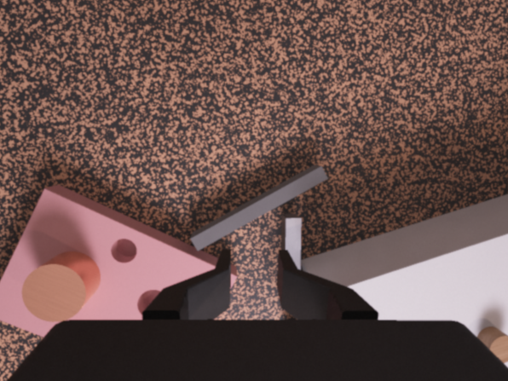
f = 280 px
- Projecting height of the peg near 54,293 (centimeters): 2 centimeters
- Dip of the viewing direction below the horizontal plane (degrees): 79°
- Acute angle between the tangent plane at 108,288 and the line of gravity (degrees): 90°
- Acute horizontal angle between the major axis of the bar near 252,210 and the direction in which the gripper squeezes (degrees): 29°
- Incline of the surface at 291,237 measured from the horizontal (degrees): 0°
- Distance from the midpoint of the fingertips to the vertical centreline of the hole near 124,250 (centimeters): 9 centimeters
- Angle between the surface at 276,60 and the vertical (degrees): 90°
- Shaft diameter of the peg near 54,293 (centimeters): 4 centimeters
